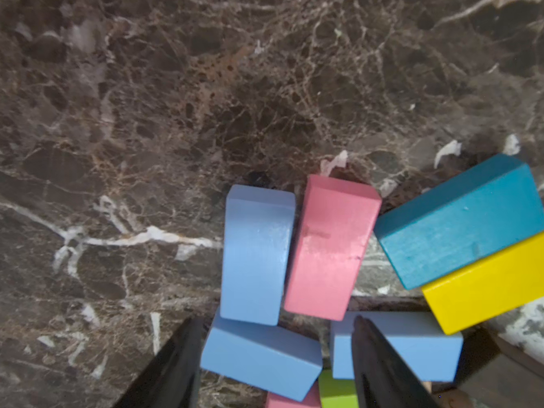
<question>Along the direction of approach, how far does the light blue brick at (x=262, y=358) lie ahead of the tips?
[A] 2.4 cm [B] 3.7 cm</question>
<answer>A</answer>
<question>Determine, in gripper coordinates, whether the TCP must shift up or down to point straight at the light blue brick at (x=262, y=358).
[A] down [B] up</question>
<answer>A</answer>
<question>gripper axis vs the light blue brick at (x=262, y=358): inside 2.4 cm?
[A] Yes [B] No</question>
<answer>B</answer>
